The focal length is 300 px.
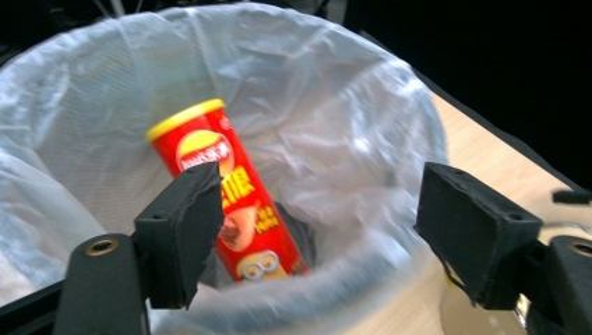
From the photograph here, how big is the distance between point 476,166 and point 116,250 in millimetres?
577

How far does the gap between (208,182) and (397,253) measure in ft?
0.334

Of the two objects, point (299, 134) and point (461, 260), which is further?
point (299, 134)

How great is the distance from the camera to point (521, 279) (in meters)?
0.069

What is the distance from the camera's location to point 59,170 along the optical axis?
17.7 centimetres

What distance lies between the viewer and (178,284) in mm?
69

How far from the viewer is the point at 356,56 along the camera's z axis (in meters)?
0.232

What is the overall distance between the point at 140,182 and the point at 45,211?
125 millimetres

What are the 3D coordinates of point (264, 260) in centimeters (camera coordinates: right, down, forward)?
(-2.3, 6.7, 21.9)

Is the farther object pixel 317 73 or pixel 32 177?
pixel 317 73

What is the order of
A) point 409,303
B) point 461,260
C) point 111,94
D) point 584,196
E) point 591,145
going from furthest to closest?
point 591,145 > point 584,196 > point 409,303 > point 111,94 > point 461,260

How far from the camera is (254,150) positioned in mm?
312

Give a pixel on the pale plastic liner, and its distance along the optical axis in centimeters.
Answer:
(335, 105), 26.1 centimeters

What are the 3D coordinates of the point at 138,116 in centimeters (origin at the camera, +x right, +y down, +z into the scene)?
(-12.5, -4.1, 24.0)

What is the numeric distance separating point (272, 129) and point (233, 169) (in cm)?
9.6

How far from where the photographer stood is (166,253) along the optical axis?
0.219ft

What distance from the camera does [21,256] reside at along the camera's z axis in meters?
0.107

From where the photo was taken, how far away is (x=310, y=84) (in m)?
0.264
